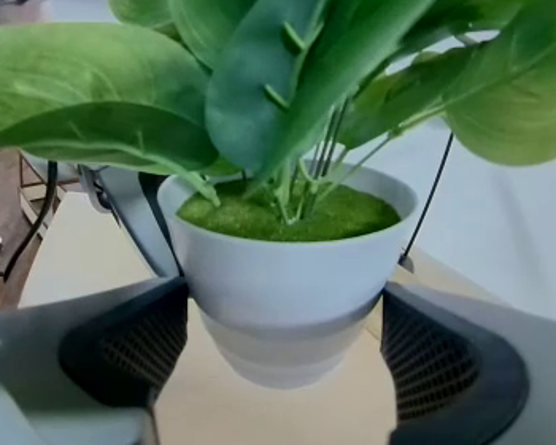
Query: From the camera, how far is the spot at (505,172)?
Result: 0.509 m
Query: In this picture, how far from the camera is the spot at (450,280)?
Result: 0.587 m
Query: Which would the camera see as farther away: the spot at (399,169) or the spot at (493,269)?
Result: The spot at (399,169)
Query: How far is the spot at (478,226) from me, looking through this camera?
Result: 0.587 m
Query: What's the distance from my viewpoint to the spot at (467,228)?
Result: 0.617 m
